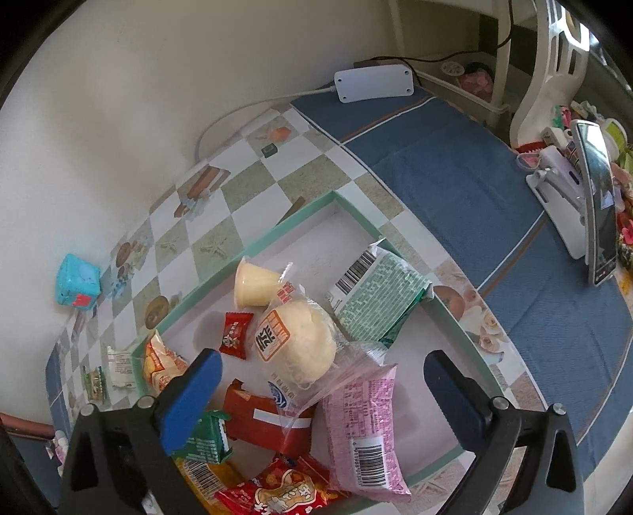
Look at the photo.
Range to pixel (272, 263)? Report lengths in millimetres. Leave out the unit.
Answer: 229
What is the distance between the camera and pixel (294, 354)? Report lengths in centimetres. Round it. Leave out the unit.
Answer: 14
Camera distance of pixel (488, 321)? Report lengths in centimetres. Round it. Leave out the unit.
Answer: 16
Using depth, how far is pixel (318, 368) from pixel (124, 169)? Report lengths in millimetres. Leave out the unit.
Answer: 408
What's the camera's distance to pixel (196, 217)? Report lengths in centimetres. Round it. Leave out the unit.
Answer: 29
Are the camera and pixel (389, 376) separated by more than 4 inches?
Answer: Yes.
